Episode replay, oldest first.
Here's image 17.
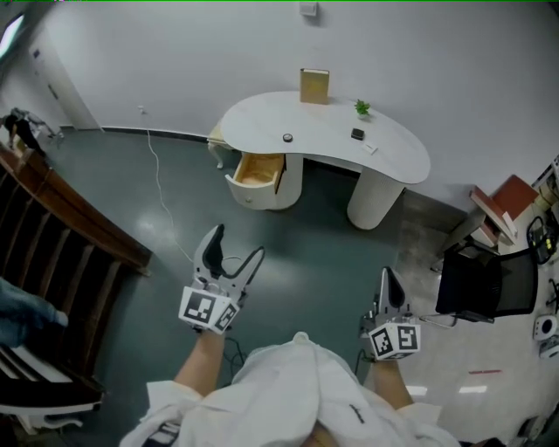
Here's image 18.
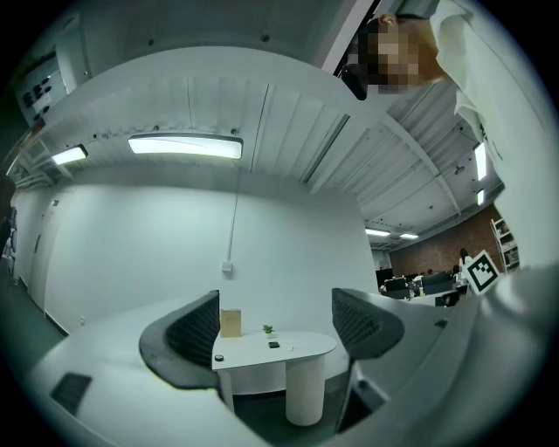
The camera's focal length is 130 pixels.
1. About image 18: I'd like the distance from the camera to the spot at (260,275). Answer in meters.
Looks like 1.22 meters.
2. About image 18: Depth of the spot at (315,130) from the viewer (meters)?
1.21 meters, roughly.
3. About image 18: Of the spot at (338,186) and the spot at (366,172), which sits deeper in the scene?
The spot at (338,186) is further.
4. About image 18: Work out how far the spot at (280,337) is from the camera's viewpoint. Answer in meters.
Close to 0.87 meters.
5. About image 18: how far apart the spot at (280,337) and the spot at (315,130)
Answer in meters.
Close to 1.99 meters.
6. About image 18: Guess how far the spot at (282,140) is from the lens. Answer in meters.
Maybe 1.34 meters.
